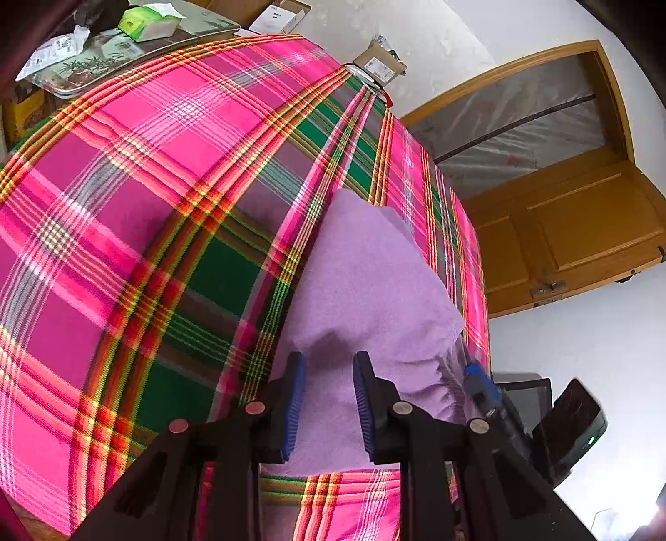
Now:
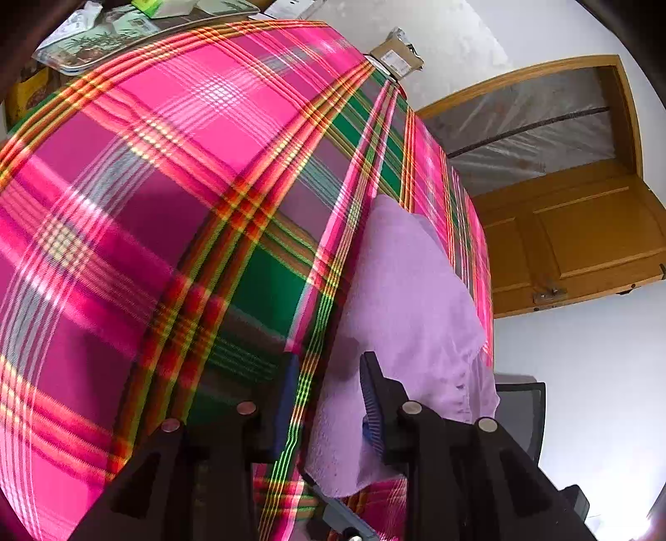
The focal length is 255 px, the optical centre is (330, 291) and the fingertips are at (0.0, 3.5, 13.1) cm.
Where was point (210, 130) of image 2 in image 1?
[177, 142]
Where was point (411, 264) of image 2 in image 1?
[364, 250]
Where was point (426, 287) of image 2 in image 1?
[389, 272]
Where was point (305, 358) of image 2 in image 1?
[260, 338]
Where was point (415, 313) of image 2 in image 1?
[373, 297]
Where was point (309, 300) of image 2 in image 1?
[263, 285]
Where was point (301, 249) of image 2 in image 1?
[257, 240]
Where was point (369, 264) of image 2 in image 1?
[318, 251]
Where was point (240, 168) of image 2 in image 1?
[202, 172]
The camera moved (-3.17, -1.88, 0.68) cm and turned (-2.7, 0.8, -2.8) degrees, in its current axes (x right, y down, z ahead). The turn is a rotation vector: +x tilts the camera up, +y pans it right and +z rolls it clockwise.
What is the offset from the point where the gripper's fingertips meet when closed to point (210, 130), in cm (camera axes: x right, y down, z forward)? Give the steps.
Same point in image 1: (177, 142)
Lens distortion: too large to triangulate
Depth by eye: about 11.8 cm
Right of the camera: about -7.2 cm
Down from the camera: about -9.7 cm
Offset = (right, down, depth) - fingertips = (-7.2, -9.7, 11.8) - (0.0, 3.5, 13.1) = (-7.2, -13.2, -1.3) cm
Is that point where the fingertips would close? no
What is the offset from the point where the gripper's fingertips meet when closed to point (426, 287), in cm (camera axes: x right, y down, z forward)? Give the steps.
Same point in image 1: (389, 272)
Lens distortion: too large to triangulate
Depth by eye: about 19.5 cm
Right of the camera: about 7.7 cm
Down from the camera: about -0.3 cm
Offset = (right, down, depth) - fingertips = (7.7, -0.3, 19.5) - (0.0, 3.5, 13.1) = (7.7, -3.8, 6.4) cm
Is that point where the fingertips would close? no
